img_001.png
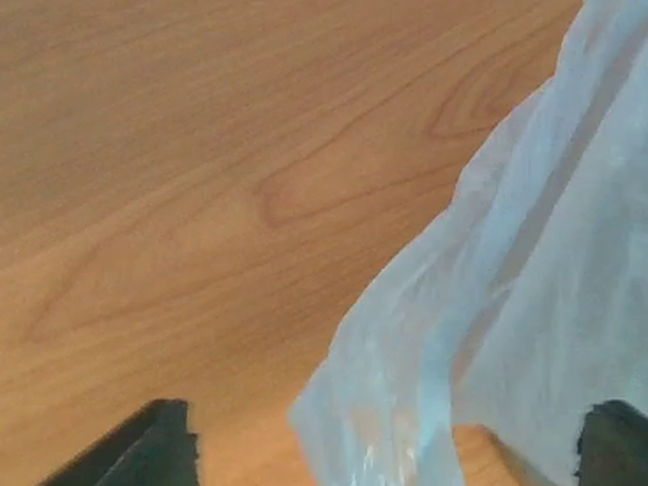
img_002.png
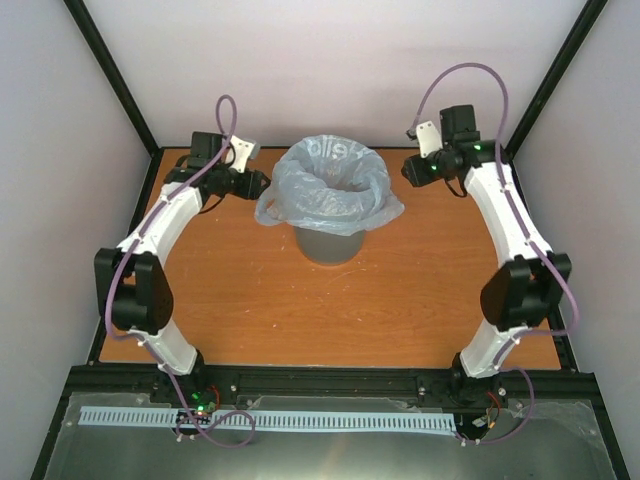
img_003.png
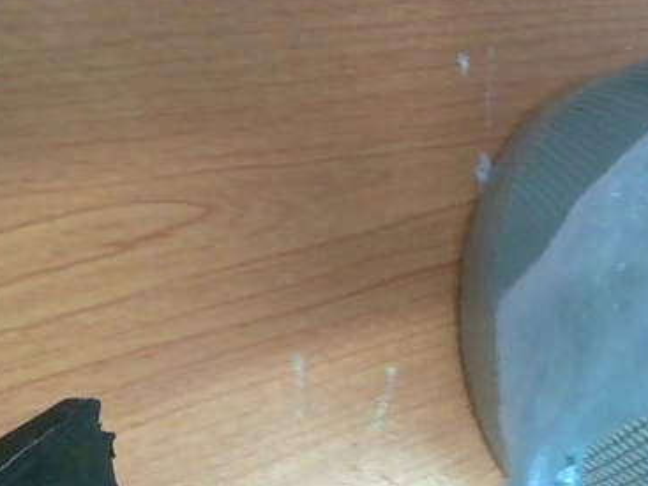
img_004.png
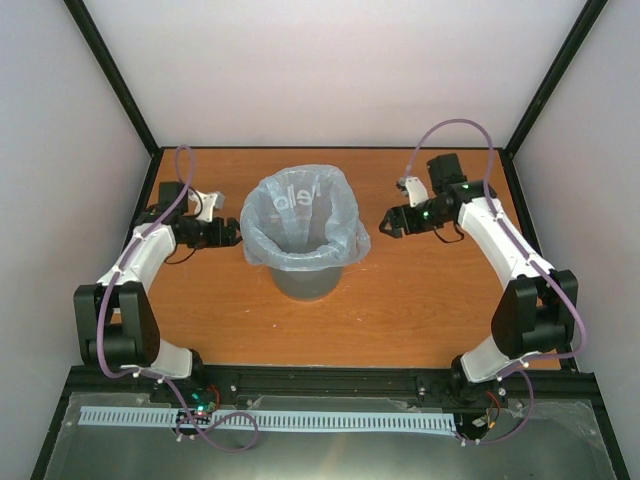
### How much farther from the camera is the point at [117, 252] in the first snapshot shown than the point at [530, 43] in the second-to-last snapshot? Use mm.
49 millimetres

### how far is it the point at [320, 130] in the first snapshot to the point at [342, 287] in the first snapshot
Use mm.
Roughly 77 millimetres

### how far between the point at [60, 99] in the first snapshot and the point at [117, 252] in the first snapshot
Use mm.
Roughly 78 millimetres

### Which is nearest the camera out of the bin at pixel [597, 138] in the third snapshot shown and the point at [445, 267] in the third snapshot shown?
The bin at pixel [597, 138] in the third snapshot shown

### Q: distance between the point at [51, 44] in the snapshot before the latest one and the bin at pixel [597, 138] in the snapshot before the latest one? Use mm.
Roughly 159 millimetres

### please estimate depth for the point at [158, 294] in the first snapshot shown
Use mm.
Roughly 297 millimetres

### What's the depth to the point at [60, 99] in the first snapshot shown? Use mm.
Roughly 320 millimetres

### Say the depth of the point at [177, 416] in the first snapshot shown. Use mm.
Roughly 91 millimetres

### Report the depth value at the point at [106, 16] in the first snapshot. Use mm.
Roughly 336 millimetres

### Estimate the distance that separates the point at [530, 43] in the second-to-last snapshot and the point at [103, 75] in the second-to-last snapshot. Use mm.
Roughly 154 millimetres

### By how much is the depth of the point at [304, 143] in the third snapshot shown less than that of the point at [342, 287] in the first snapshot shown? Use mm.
90 millimetres

